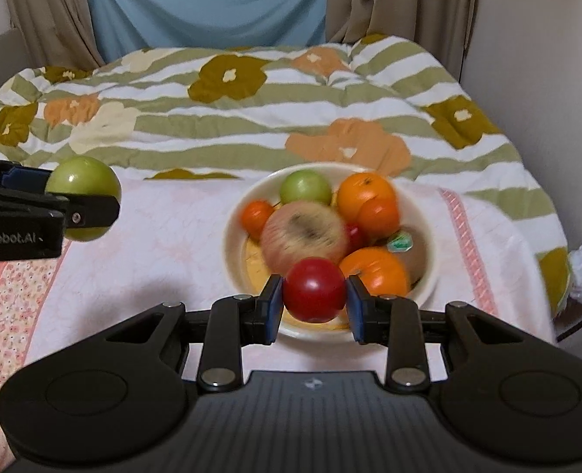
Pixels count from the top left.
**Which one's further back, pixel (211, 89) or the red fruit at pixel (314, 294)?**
pixel (211, 89)

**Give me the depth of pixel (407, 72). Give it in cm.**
approx. 91.3 centimeters

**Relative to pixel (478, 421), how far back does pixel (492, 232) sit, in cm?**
approx. 27.4 centimeters

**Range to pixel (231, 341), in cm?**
approx. 7.8 centimeters

